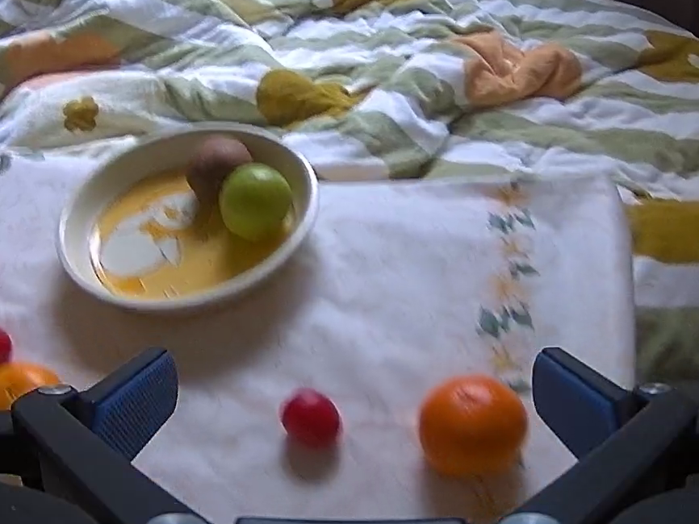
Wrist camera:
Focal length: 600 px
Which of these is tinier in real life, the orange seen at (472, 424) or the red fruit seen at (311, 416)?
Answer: The red fruit.
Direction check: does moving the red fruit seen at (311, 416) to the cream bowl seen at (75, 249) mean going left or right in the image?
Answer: Left.
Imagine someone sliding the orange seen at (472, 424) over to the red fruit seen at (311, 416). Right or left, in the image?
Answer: Left.
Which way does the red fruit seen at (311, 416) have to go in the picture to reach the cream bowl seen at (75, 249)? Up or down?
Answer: Up.
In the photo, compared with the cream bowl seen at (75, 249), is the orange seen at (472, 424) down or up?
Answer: Down.
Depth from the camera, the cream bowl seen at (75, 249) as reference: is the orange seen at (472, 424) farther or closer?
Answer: Closer.
